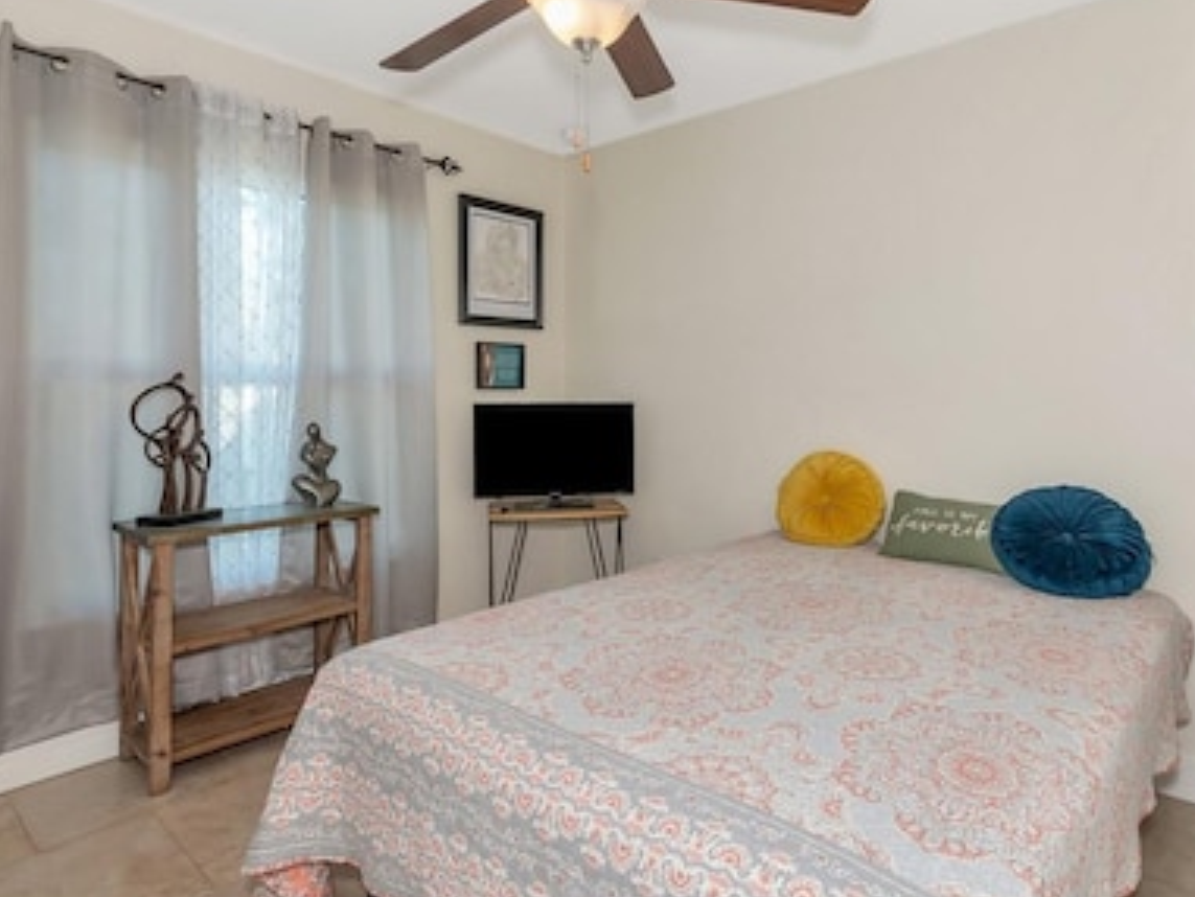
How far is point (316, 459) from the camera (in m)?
2.770
